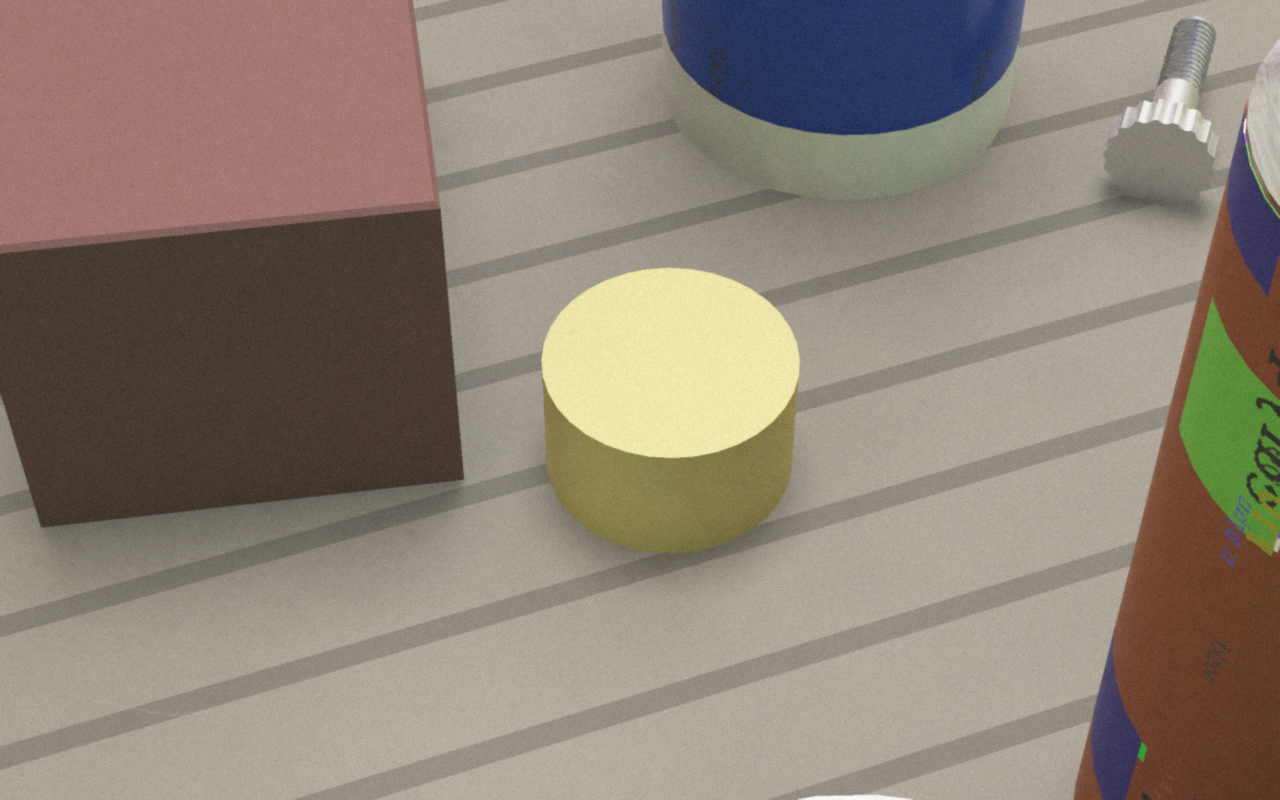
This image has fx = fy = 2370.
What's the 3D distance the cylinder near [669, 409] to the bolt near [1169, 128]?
about 0.108 meters
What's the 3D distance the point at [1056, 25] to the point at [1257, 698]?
about 0.209 meters
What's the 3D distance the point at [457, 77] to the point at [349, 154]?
about 0.106 meters
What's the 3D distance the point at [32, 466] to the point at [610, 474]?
about 0.086 meters
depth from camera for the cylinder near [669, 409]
about 0.350 meters
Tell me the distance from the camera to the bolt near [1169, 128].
about 0.398 meters
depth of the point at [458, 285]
about 0.398 meters
